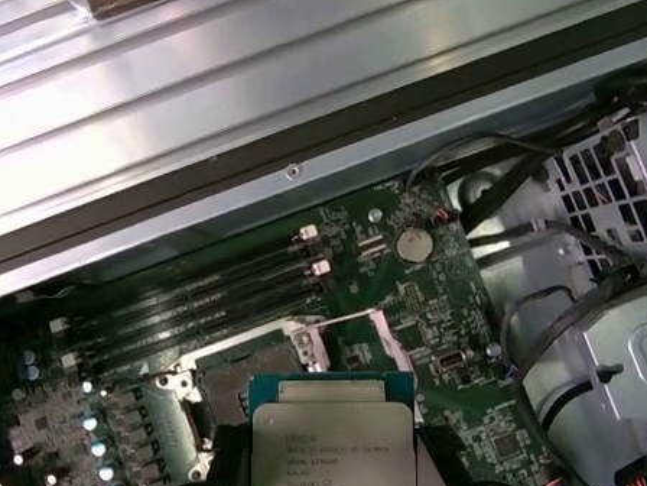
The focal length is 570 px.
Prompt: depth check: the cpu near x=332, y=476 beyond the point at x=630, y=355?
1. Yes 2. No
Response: 2. No

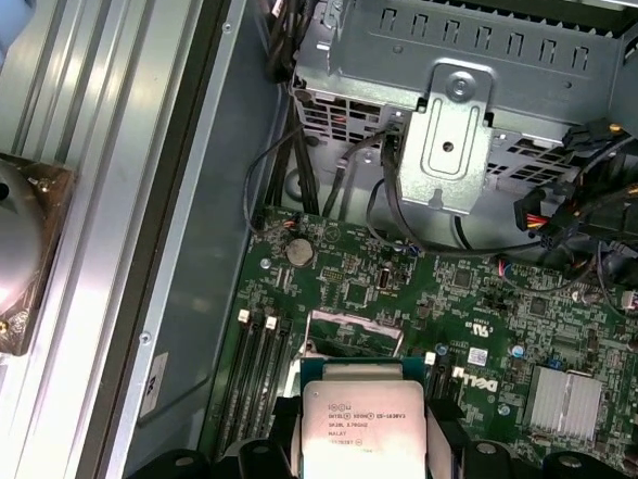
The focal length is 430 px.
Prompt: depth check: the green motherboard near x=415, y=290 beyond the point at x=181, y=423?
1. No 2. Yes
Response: 2. Yes

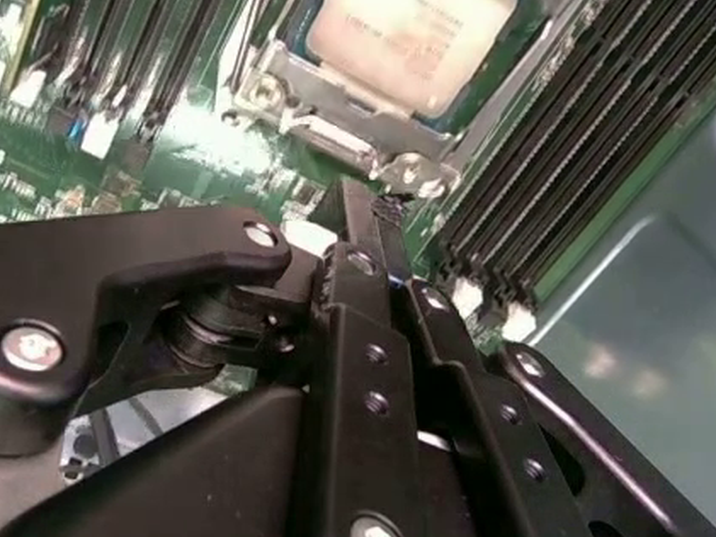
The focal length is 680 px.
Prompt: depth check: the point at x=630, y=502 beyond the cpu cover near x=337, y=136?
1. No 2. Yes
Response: 1. No

